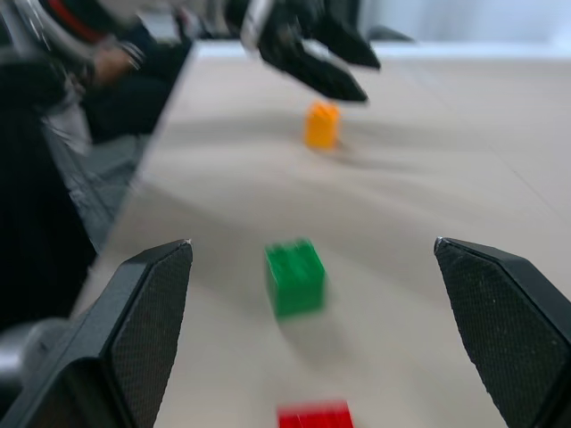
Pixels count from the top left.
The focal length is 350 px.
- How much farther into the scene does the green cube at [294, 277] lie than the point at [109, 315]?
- about 5.7 in
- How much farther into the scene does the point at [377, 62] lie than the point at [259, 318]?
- about 3.9 in
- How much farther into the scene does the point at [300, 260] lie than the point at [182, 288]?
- about 4.9 in
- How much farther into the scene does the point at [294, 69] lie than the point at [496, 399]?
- about 8.0 in
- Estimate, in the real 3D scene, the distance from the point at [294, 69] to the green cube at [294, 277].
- about 6.6 in
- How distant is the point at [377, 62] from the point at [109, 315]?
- about 12.7 in
